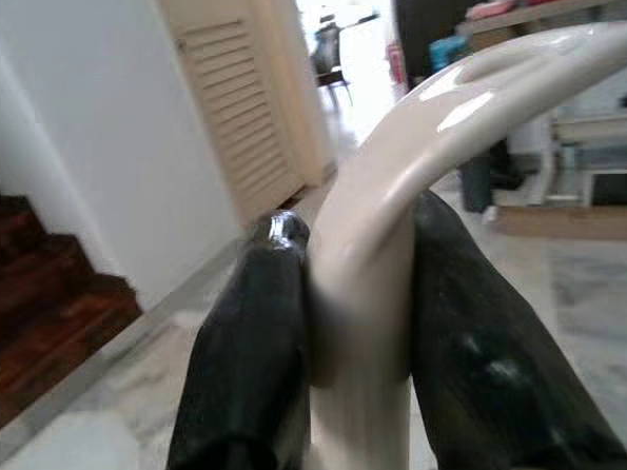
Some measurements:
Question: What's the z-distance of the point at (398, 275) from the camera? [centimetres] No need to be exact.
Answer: 7 centimetres

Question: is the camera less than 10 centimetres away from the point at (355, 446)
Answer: yes

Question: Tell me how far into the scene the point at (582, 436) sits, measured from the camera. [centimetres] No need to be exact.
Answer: 9 centimetres

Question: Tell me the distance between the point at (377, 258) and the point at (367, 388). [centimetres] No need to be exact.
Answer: 3 centimetres

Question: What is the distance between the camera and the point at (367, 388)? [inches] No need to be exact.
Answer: 3 inches

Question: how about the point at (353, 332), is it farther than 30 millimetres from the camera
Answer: yes

